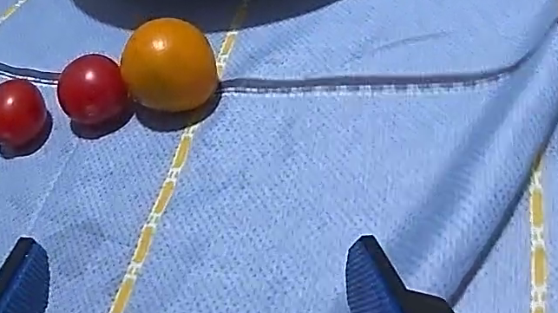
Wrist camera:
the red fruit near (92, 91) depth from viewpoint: 21 cm.
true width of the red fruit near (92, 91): 3 cm.
